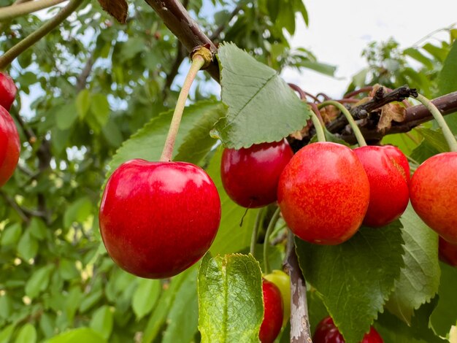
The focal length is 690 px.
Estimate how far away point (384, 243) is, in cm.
17.0
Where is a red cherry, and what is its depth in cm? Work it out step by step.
Location: (158, 216)
Endpoints: (106, 247), (214, 185)
Span in the image = sqrt((214 - 106)^2 + (247 - 185)^2) = 125 px
Real span ≈ 2.5 cm
Depth = focal length * real span / span in the image = 690 * 2.5 / 125 = 13.8 cm
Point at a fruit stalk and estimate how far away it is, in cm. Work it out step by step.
Location: (182, 99)
Endpoints: (161, 160), (202, 47)
Span in the image = sqrt((202 - 161)^2 + (160 - 47)^2) = 120 px
Real span ≈ 2.6 cm
Depth = focal length * real span / span in the image = 690 * 2.6 / 120 = 14.9 cm
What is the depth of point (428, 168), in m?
0.152
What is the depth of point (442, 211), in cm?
14.8
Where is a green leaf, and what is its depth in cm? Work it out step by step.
Location: (415, 268)
Endpoints: (408, 323), (409, 203)
Span in the image = sqrt((409 - 408)^2 + (323 - 203)^2) = 120 px
Real span ≈ 3.1 cm
Depth = focal length * real span / span in the image = 690 * 3.1 / 120 = 17.8 cm
